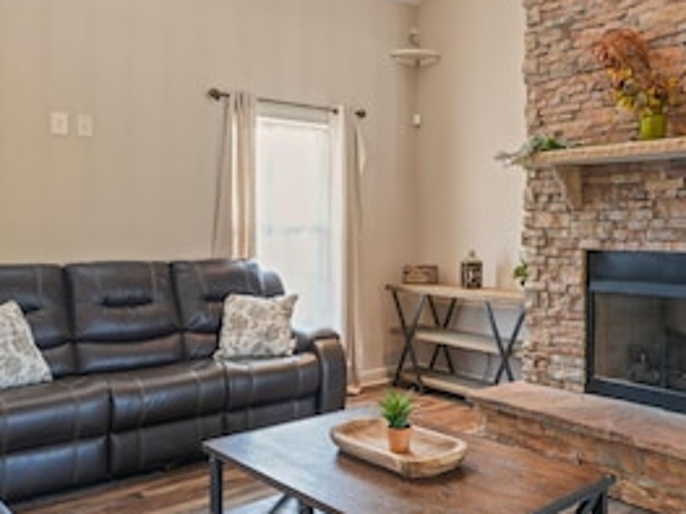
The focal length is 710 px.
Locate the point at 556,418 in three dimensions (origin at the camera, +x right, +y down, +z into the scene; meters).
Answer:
(1.06, 0.79, 3.38)

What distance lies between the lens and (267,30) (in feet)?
17.0

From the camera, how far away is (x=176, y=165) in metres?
4.93

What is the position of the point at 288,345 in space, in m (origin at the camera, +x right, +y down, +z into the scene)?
(-0.29, 0.52, 4.40)

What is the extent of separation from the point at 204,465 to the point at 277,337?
0.81 m

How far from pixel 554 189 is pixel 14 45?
3.16 meters

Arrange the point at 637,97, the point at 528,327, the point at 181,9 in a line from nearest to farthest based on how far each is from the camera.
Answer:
the point at 637,97
the point at 528,327
the point at 181,9

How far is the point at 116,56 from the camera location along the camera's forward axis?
468 centimetres

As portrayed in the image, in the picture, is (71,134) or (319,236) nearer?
(71,134)

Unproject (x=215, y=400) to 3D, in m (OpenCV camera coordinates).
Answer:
(-0.64, 0.75, 3.98)

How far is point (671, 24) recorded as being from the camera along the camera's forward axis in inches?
129

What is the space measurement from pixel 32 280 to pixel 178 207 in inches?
41.1

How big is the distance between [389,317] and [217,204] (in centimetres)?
167

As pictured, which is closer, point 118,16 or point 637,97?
point 637,97

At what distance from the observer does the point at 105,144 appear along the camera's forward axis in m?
4.68

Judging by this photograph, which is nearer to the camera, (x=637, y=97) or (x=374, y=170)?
(x=637, y=97)

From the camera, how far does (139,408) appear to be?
376 centimetres

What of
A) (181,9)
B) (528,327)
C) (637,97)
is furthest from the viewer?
(181,9)

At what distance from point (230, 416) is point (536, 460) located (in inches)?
79.8

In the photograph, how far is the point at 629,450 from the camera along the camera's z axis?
124 inches

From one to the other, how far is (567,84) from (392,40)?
2.25 m

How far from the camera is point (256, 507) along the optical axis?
9.82 ft

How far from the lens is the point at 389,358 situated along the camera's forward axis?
582cm
